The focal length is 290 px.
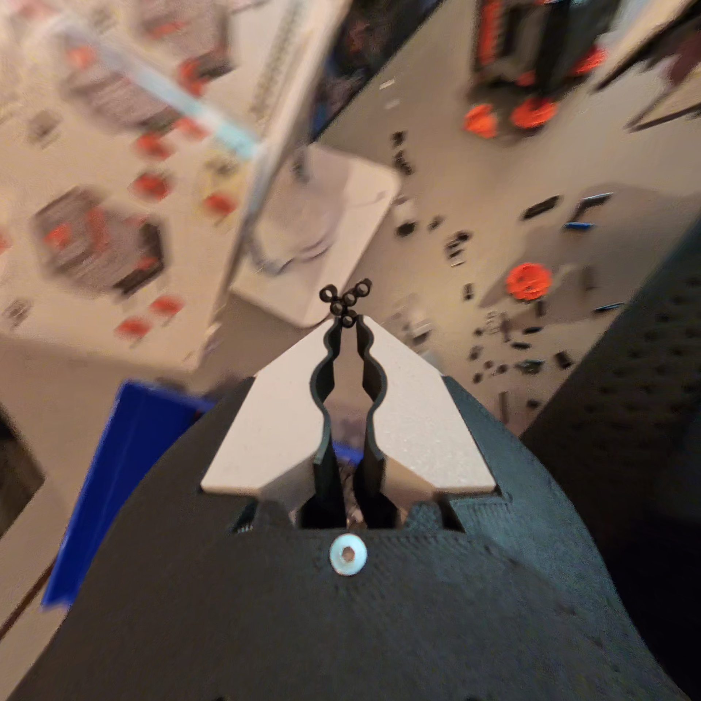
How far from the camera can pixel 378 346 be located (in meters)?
0.110

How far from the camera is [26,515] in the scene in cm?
72.2

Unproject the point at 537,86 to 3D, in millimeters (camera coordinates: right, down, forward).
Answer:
(202, -284, 316)

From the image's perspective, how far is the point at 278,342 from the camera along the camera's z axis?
14.67 inches

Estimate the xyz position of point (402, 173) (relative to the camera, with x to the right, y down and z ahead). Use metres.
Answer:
(0.067, -0.225, 0.375)

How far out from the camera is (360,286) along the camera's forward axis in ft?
0.501

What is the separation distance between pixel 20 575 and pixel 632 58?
1270 millimetres

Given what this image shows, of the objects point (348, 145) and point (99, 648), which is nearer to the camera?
point (99, 648)

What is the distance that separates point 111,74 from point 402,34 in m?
0.420

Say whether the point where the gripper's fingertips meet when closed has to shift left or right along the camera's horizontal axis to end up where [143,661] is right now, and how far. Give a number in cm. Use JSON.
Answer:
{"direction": "left", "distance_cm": 2.7}

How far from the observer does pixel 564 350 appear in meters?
0.301

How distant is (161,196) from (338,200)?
0.257 meters

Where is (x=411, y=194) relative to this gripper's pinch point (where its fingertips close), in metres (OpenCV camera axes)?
(0.076, -0.179, 0.216)

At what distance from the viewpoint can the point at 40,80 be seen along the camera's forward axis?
13.9 cm

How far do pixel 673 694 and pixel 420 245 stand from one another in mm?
362

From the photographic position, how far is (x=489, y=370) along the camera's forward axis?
31.3 centimetres

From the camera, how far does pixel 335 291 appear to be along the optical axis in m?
0.146

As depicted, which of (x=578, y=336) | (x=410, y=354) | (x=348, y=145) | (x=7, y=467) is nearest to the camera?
(x=410, y=354)

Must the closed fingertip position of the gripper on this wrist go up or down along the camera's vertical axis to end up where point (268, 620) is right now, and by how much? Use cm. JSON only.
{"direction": "down", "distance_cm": 5.4}

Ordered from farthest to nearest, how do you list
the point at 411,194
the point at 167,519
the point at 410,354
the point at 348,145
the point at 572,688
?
the point at 348,145 → the point at 411,194 → the point at 410,354 → the point at 167,519 → the point at 572,688

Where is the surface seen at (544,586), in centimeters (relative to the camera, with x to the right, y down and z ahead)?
(3.0, 3.7, 4.6)

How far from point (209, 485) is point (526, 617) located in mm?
61

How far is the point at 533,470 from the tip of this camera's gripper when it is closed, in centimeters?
10.4

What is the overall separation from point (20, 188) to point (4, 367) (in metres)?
0.508

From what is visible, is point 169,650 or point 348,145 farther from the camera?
point 348,145

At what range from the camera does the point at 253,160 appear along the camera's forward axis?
184 mm

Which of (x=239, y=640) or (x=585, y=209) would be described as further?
(x=585, y=209)
